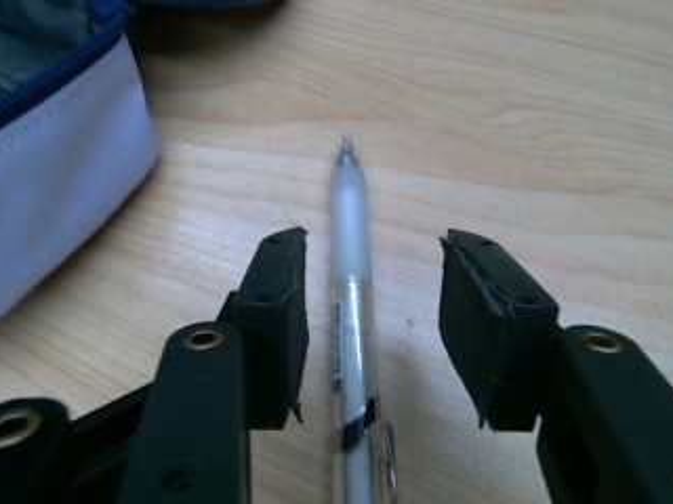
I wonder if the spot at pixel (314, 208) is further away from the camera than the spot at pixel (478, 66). No.
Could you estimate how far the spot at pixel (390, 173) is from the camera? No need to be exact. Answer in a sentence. The camera is separated from the spot at pixel (390, 173) by 0.15m.
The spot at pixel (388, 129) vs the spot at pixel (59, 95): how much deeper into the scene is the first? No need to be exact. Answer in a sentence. The extra depth of the spot at pixel (388, 129) over the spot at pixel (59, 95) is 0.05m.
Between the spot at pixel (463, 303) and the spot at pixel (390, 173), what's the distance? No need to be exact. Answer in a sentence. The spot at pixel (463, 303) and the spot at pixel (390, 173) are 0.08m apart.
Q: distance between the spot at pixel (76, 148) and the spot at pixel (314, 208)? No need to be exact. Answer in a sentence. As the crow flies, the spot at pixel (76, 148) to the spot at pixel (314, 208) is 0.07m.
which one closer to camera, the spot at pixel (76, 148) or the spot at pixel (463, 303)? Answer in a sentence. Of the spot at pixel (76, 148) and the spot at pixel (463, 303), the one in front from the camera's view is the spot at pixel (463, 303).
